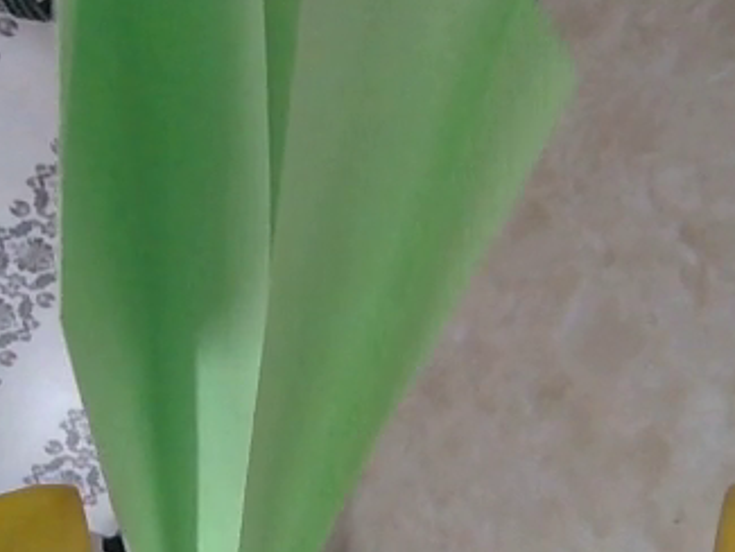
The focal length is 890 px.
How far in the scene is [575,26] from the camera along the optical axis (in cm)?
63.1

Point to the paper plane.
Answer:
(240, 96)

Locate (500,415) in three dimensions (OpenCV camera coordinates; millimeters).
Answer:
(77, 79, 519)

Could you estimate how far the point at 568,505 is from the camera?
1.487ft

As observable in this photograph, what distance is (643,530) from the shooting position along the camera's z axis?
414 millimetres

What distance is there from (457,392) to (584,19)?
11.17 inches

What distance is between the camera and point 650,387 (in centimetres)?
44.4

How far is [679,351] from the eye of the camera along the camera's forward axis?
0.439 metres

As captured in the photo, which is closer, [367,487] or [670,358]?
[670,358]

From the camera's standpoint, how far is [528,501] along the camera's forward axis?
476mm

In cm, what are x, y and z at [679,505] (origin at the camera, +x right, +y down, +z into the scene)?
(14.0, 10.3, 40.4)

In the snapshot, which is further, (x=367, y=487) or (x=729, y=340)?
(x=367, y=487)

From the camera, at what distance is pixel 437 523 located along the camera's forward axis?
0.522 meters

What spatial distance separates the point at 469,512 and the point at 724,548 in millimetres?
425

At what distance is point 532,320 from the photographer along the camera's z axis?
533 millimetres

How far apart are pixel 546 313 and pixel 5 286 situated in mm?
438

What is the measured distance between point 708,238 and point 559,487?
14.9 cm
